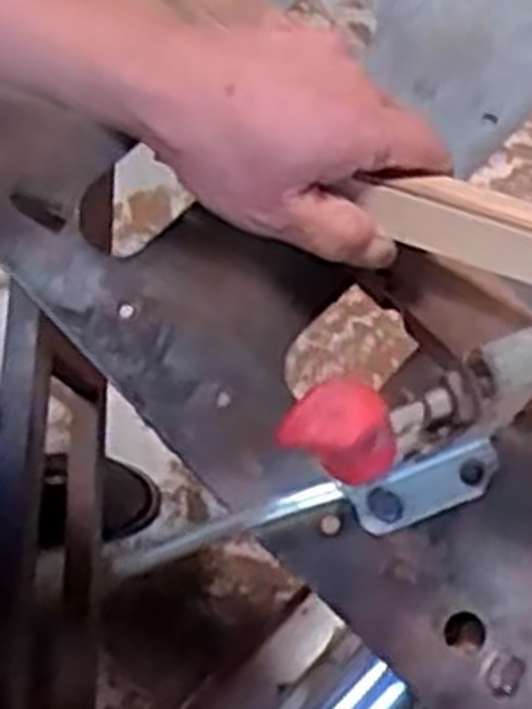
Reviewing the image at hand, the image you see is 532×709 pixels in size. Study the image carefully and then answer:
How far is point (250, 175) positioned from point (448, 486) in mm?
179

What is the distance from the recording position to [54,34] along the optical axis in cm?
44.6

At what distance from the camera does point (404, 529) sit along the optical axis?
54.3 centimetres

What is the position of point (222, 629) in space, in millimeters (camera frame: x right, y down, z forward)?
(-45, 291, 1304)

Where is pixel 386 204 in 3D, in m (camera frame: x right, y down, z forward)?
(0.049, -0.061, 0.478)

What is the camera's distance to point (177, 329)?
560 millimetres

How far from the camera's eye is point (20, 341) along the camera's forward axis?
86.3 centimetres

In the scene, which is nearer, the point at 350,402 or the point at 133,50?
the point at 350,402

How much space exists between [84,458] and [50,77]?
65.0cm

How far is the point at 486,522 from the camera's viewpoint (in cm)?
54.5

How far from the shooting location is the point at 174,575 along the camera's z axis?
1.321 metres

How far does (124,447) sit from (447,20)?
811 mm

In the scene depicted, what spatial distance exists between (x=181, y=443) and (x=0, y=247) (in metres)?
0.130

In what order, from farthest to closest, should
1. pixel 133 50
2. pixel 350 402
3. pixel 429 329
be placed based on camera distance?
pixel 429 329 → pixel 133 50 → pixel 350 402

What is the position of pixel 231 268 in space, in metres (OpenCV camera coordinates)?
(-0.016, -0.042, 0.571)

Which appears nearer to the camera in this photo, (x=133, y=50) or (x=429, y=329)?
(x=133, y=50)

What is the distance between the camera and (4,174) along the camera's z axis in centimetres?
57.8

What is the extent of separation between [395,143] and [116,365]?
176mm

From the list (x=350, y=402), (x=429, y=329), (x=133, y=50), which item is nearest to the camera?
(x=350, y=402)

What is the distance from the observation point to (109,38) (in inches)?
17.65

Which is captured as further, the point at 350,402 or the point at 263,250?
the point at 263,250

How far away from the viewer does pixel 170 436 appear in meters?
0.561

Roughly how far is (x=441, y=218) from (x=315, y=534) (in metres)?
0.161
